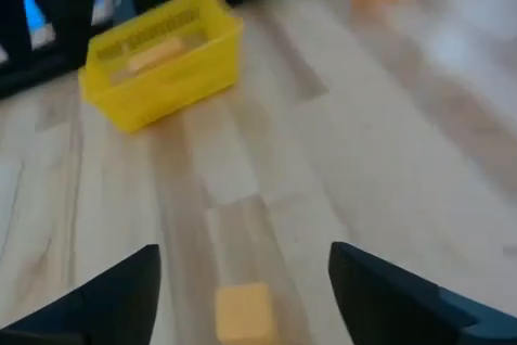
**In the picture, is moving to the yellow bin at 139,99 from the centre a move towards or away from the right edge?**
Away from.

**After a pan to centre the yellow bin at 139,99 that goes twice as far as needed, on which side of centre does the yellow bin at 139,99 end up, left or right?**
Right.

